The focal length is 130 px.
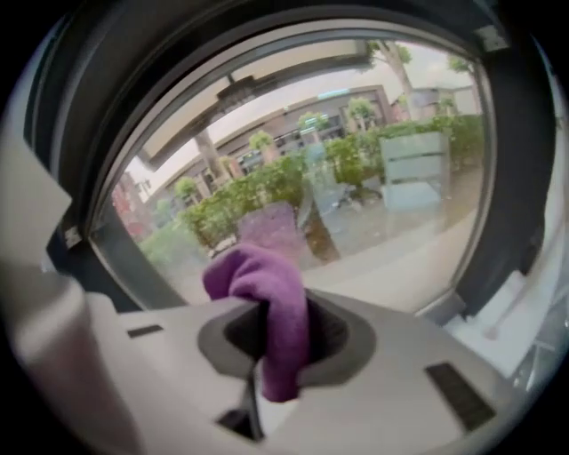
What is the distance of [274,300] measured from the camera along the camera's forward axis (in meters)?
0.082

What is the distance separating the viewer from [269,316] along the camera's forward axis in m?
0.082

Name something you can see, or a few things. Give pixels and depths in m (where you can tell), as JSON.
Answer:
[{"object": "purple cloth", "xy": [268, 290], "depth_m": 0.084}, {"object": "window glass", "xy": [373, 195]}]

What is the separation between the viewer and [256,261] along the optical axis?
99mm

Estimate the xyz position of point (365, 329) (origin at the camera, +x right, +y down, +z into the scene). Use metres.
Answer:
(0.035, 0.047, 0.046)

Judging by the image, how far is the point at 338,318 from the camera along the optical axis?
6.1 cm

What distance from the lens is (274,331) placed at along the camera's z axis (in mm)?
79

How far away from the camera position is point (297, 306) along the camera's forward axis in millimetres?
86

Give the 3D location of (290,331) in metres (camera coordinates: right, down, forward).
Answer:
(0.002, 0.073, 0.078)

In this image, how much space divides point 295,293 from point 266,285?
0.022 metres

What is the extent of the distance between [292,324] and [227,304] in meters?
0.046

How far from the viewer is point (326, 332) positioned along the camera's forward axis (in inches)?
2.79

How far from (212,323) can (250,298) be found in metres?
0.038

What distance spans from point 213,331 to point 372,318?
75mm

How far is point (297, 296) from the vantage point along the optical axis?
0.295ft
